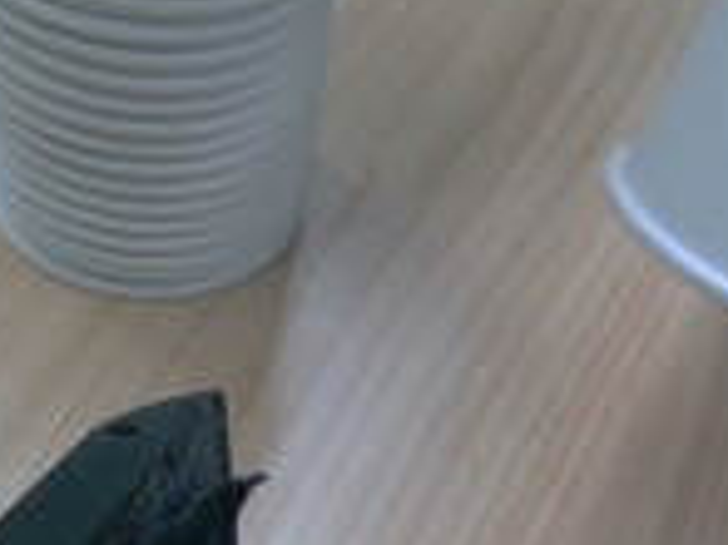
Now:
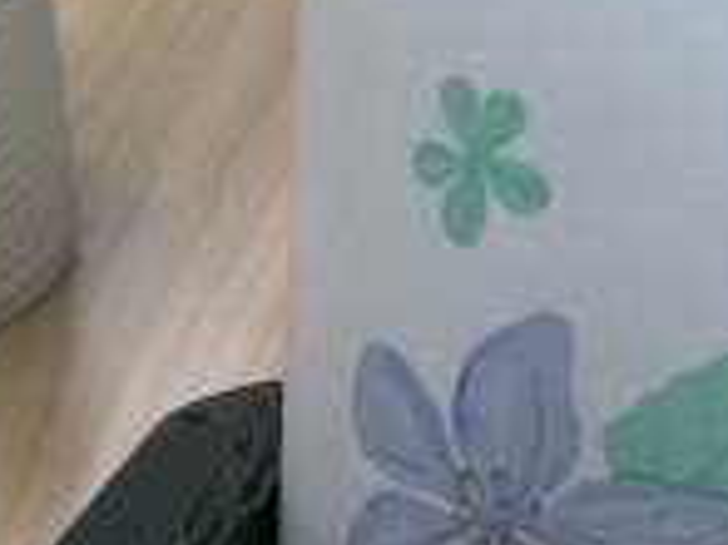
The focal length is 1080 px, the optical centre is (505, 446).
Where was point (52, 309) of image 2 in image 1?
[274, 279]
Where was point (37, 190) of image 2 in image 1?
[284, 166]
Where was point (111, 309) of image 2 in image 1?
[324, 286]
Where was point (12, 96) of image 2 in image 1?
[287, 74]
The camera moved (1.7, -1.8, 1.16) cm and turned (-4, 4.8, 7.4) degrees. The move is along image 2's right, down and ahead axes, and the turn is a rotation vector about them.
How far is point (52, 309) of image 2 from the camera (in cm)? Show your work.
Match in image 1: (274, 279)
Lens distortion: small
Corrected for the turn = (274, 279) rotated by (4, -4.8, -7.4) degrees = (149, 235)
Shift in x = 149 − 52 = 97 px
Pixels from centre = 149 − 505 = -356 px
Depth = (focal length × move right − pixels from centre × move ahead) ÷ shift = (1080 × 1.7 − (-356) × 1.16) ÷ 97 = (1836 − (-412.96)) ÷ 97 = 2248.96 ÷ 97 = 23.2 cm
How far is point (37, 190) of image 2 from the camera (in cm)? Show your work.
Match in image 1: (284, 166)
Lens distortion: small
Corrected for the turn = (284, 166) rotated by (4, -4.8, -7.4) degrees = (141, 115)
Shift in x = 141 − 37 = 104 px
Pixels from centre = 141 − 505 = -364 px
Depth = (focal length × move right − pixels from centre × move ahead) ÷ shift = (1080 × 1.7 − (-364) × 1.16) ÷ 104 = (1836 − (-422.24)) ÷ 104 = 2258.24 ÷ 104 = 21.7 cm
